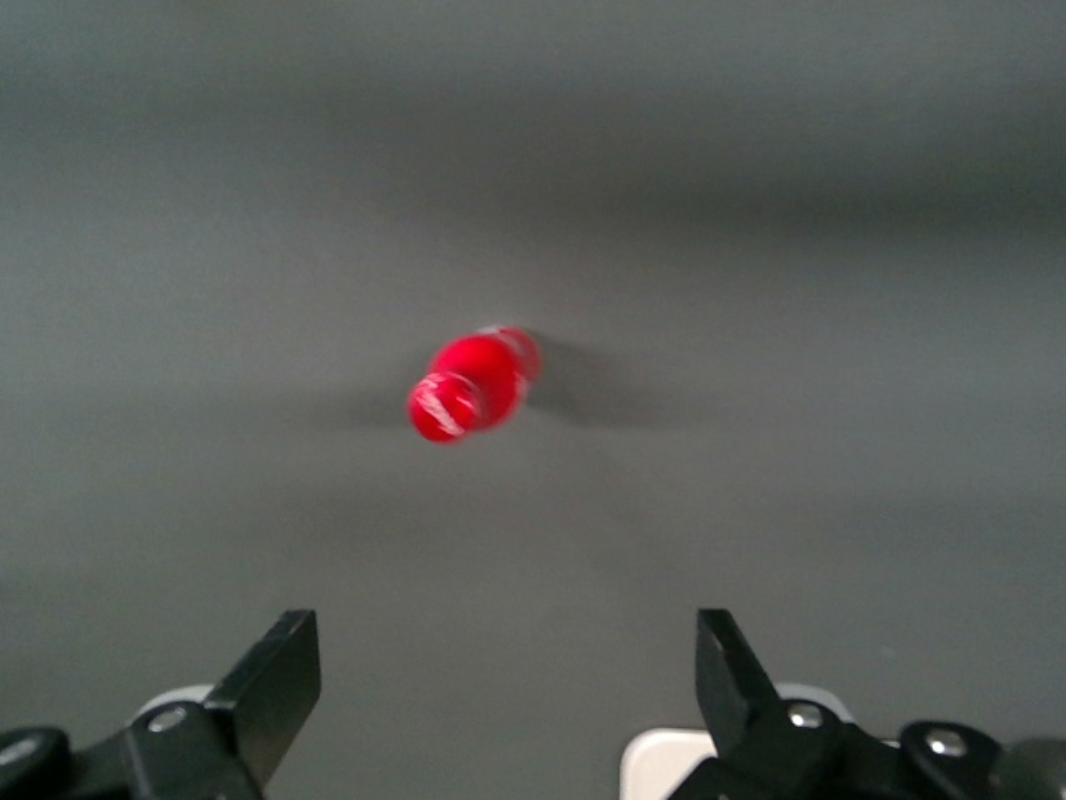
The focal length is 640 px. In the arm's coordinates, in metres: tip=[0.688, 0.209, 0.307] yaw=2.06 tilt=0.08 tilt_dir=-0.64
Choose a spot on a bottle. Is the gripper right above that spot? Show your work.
Bottle: pixel (472, 390)
Where the gripper would land: (557, 408)
Gap right in the image ≈ -0.033 m
Gap up in the image ≈ 0.034 m
Image right, in the arm's axes = (cos(yaw), sin(yaw)) = (cos(2.06), sin(2.06)) = (-0.470, 0.883)
Image up, in the arm's axes = (-sin(yaw), cos(yaw)) = (-0.883, -0.470)
Move = gap right × image right + gap up × image up = -0.033 × (-0.470, 0.883) + 0.034 × (-0.883, -0.470) = (-0.015, -0.045) m
Goal = tip + move = (0.688, 0.209) + (-0.015, -0.045) = (0.673, 0.164) m
Distance to move = √((-0.015)² + (-0.045)²) = 0.047 m
Lined up (within 0.02 m)? 0.047 ≥ 0.02, so no
